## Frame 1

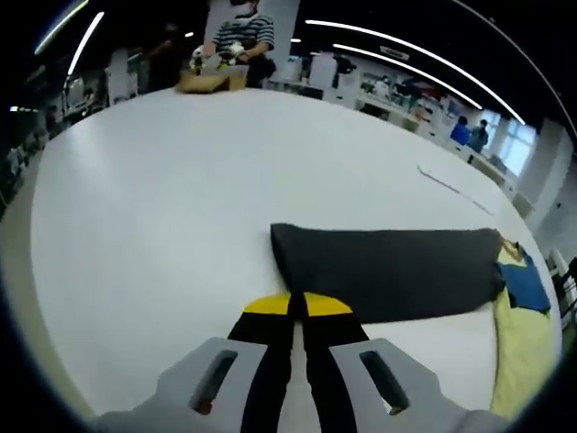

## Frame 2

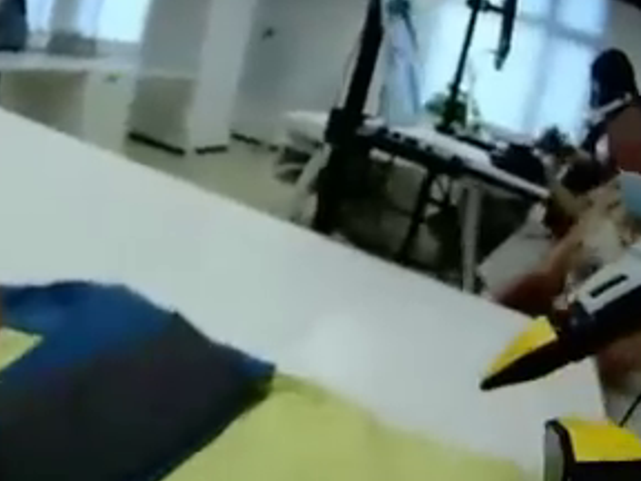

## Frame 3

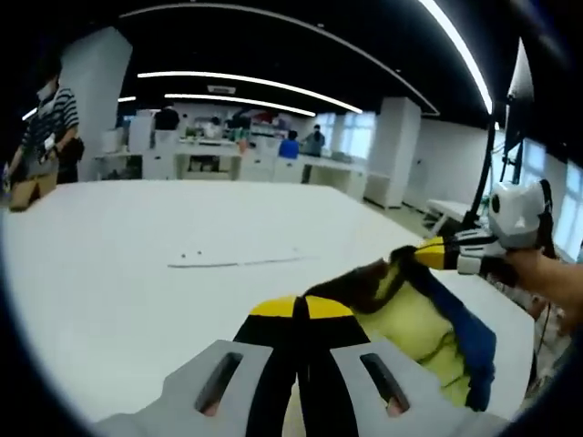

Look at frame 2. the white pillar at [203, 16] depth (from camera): 3.813 metres
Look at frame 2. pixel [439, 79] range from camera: 4.208 metres
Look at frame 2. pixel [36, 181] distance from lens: 0.525 metres
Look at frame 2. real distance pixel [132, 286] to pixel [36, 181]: 0.284 metres
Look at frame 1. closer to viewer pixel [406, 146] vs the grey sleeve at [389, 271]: the grey sleeve at [389, 271]
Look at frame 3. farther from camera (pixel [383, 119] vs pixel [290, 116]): pixel [290, 116]
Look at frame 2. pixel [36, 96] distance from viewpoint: 2.733 metres
